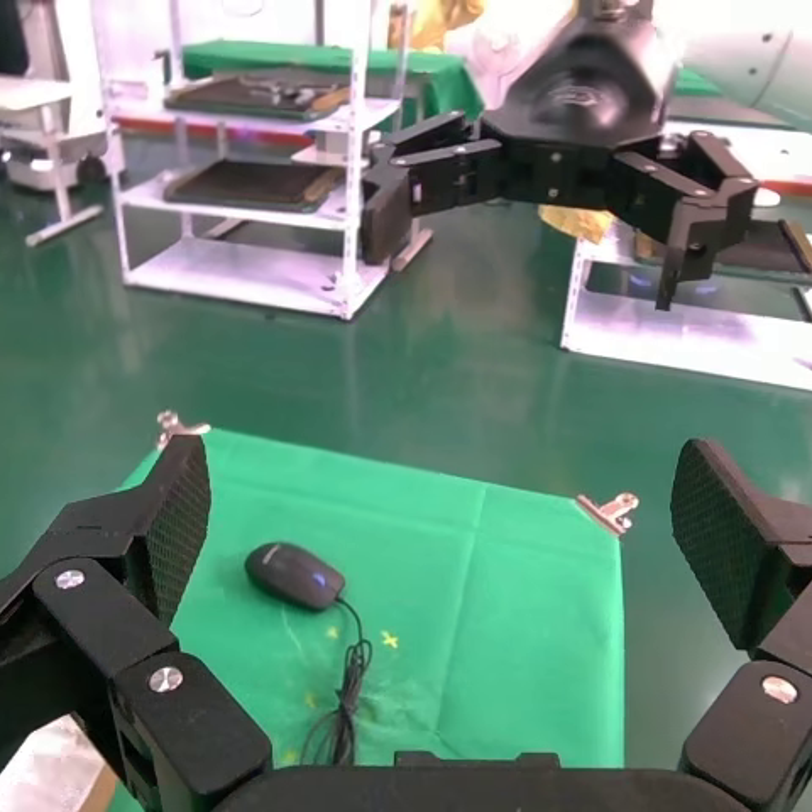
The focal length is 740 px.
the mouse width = 5.2 centimeters
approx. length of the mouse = 9.3 centimeters
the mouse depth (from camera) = 70.0 centimeters
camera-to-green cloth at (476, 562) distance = 76.1 centimeters
